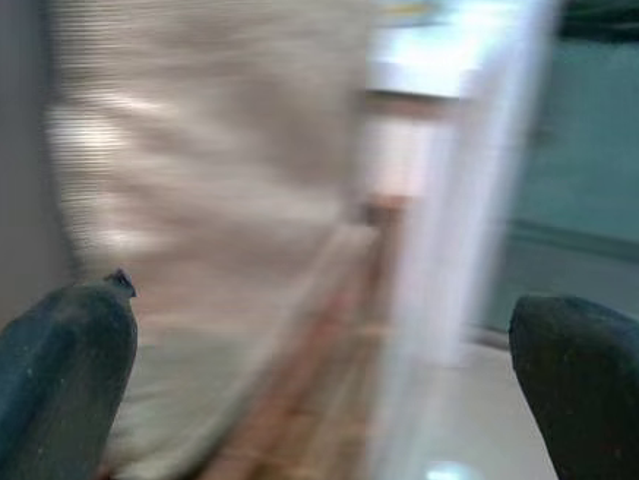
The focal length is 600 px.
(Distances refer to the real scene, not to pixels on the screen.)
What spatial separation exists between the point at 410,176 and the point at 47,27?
0.58 m

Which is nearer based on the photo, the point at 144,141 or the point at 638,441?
the point at 638,441

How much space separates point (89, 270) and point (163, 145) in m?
0.06

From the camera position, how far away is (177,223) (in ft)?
0.86

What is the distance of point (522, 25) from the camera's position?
40.73 inches

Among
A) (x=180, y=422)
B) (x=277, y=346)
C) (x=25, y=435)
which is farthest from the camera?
(x=277, y=346)

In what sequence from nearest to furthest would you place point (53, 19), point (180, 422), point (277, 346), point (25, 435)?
point (25, 435), point (53, 19), point (180, 422), point (277, 346)

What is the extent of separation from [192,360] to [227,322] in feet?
0.10

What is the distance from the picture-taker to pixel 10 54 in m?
0.22

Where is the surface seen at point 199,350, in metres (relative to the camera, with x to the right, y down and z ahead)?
(-0.062, 0.057, 0.303)

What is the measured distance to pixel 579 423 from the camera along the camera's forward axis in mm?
84

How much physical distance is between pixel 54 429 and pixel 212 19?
8.73 inches

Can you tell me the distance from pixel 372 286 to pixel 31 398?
0.72 metres

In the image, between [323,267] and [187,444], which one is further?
[323,267]

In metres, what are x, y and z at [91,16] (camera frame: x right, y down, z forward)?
(-0.083, -0.082, 0.214)

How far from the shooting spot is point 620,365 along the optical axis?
2.97 inches

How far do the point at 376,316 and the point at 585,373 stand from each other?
72.7 cm

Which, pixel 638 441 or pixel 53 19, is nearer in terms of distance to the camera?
pixel 638 441

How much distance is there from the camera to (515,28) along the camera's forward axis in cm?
102.5

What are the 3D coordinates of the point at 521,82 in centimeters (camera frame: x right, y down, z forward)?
(35.9, -27.9, 109.1)

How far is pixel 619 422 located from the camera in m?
0.07

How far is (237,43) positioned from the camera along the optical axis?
0.905 feet

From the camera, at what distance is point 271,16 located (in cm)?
29.9
